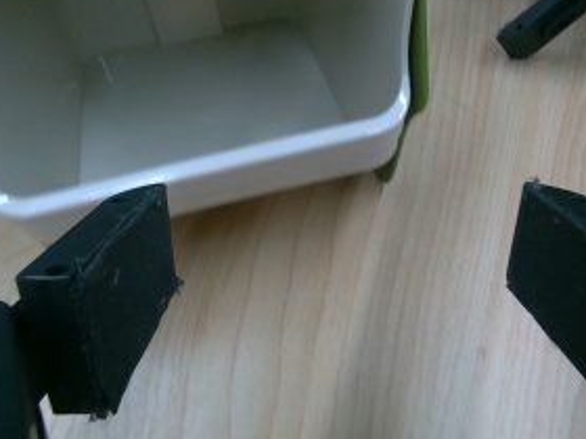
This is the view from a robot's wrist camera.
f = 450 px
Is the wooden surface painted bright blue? No, the surface is a light tan wood-grain colour, not bright blue.
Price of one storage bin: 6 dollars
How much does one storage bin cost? One storage bin costs 6 dollars.
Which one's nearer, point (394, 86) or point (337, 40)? point (394, 86)
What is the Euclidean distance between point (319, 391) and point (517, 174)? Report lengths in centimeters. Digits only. 13.2
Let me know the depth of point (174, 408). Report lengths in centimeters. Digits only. 15.6
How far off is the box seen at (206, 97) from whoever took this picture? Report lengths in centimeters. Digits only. 23.0
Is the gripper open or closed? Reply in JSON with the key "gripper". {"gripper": "open"}
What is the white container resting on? The white container is on a light wood-grain surface.
